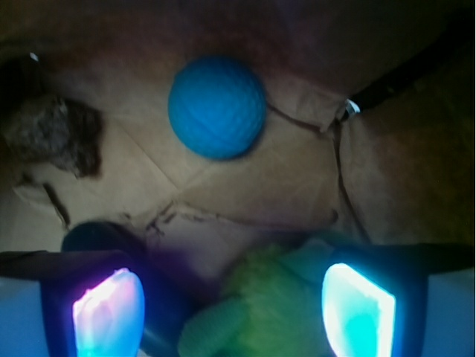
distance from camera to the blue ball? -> 8.8 cm.
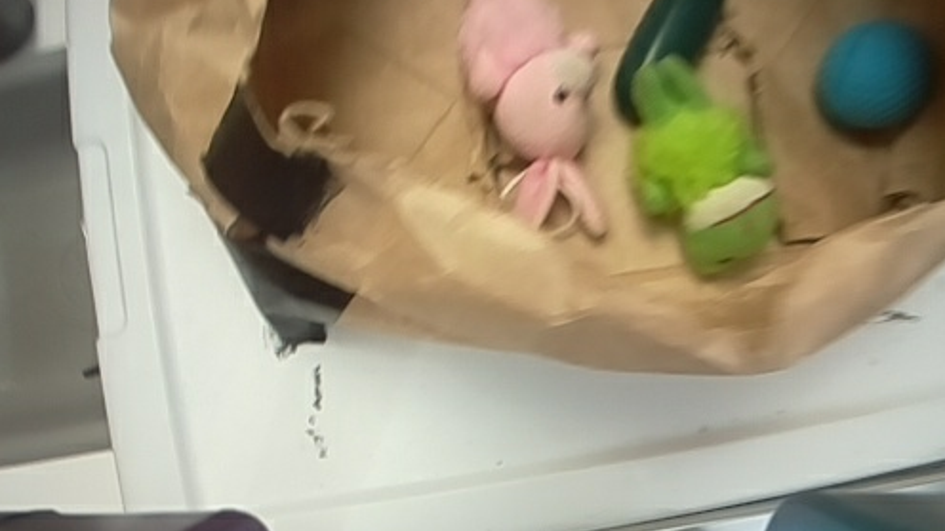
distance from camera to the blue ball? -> 22.1 cm.
